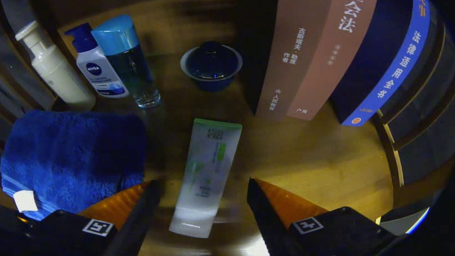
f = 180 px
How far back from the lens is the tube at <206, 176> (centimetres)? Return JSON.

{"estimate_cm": 17.5}

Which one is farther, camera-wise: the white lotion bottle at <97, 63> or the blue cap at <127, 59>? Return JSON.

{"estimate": "white lotion bottle"}

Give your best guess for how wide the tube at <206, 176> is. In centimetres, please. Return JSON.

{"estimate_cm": 4.4}

